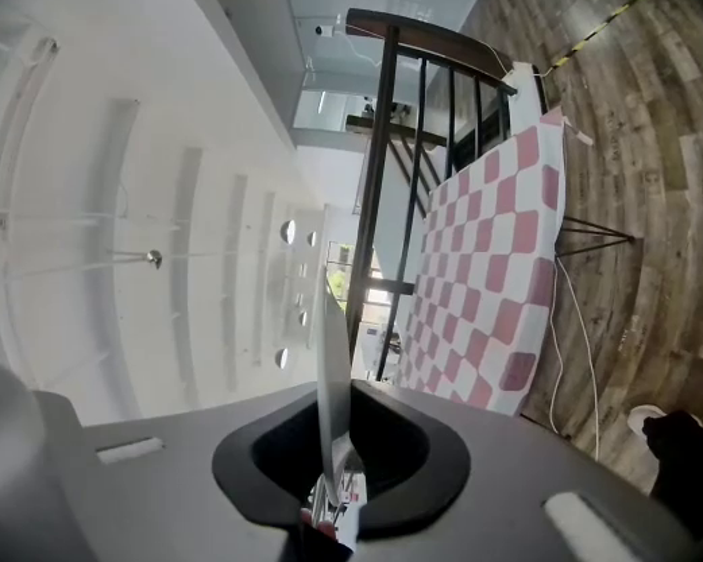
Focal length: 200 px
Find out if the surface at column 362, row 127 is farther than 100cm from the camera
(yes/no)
Yes
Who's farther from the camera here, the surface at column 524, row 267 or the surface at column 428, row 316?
surface at column 428, row 316
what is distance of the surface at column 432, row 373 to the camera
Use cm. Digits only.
61.2
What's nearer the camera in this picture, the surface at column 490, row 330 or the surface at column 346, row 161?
surface at column 490, row 330
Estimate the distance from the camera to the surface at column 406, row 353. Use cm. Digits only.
86.1
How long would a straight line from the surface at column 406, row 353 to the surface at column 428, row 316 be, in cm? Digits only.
24.3
